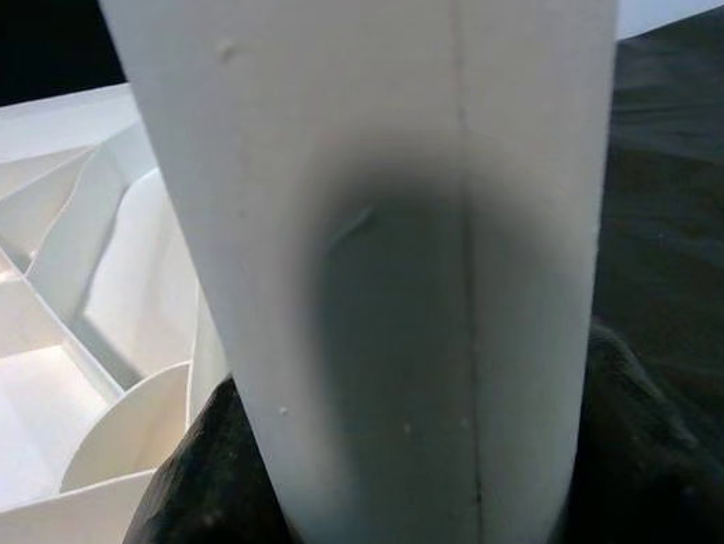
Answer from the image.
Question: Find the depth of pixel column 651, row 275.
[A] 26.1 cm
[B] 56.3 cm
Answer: A

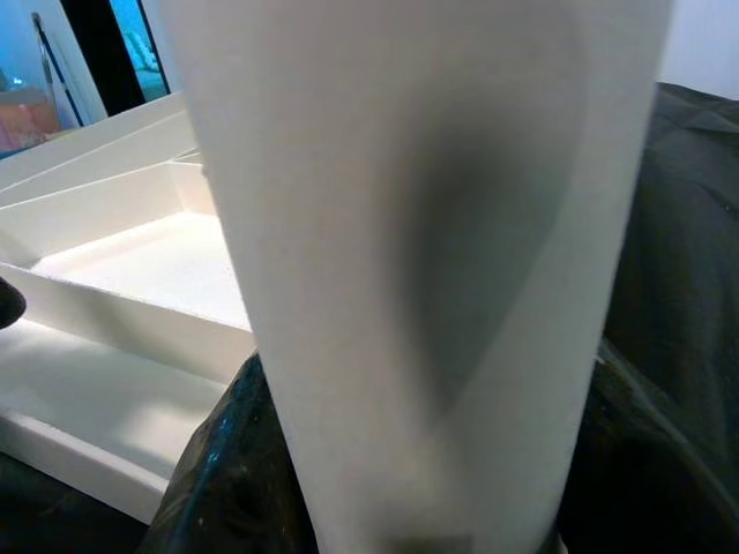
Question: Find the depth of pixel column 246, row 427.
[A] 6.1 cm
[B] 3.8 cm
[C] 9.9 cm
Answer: A

